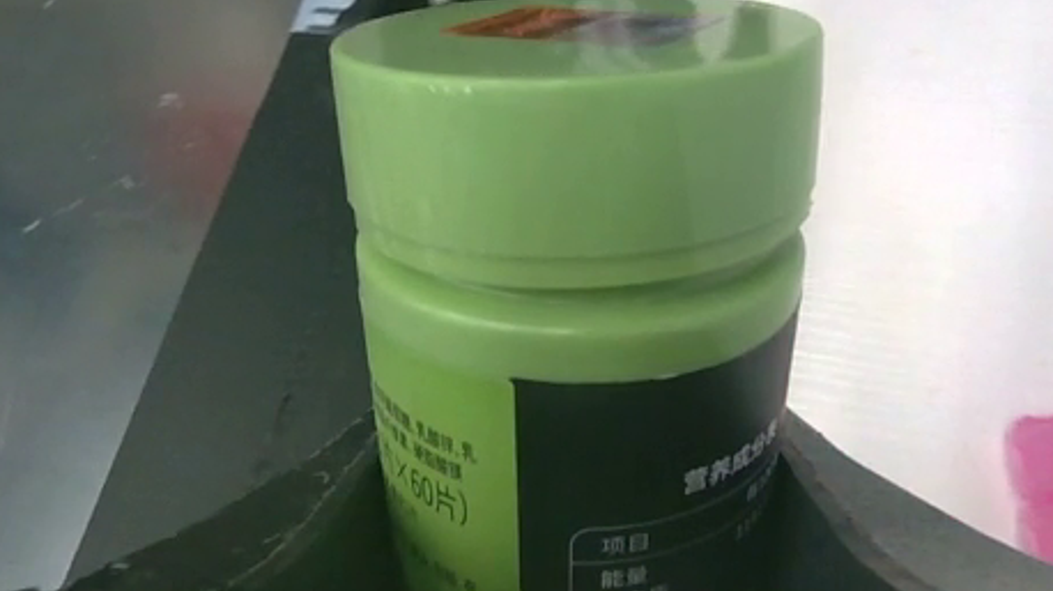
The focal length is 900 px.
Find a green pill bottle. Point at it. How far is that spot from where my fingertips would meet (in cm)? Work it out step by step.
Where the fingertips would meet: pixel (580, 412), depth ≈ 14.9 cm
Green pill bottle: pixel (582, 169), depth ≈ 7.5 cm
Forward = object depth − fingertip depth = 7.5 − 14.9 = -7.4 cm
Right of the fingertips ≈ 0.1 cm
Down from the fingertips ≈ -2.9 cm
Distance = √(forward² + right² + down²) = √((-7.4)² + 0.1² + (-2.9)²) = 7.9 cm
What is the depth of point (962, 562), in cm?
7.9
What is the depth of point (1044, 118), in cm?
37.4
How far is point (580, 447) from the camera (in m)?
0.09
